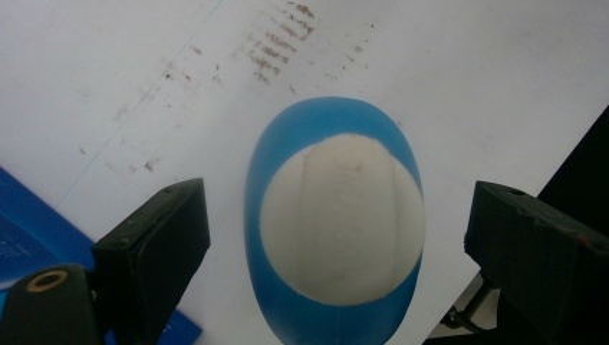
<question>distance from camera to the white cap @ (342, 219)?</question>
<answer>0.052 meters.</answer>
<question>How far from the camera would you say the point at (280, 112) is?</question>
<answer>0.252 meters.</answer>
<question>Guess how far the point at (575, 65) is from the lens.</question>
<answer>0.248 meters.</answer>
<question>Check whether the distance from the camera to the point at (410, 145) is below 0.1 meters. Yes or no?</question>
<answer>No.</answer>
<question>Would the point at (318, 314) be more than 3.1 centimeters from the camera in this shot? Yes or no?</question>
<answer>Yes.</answer>
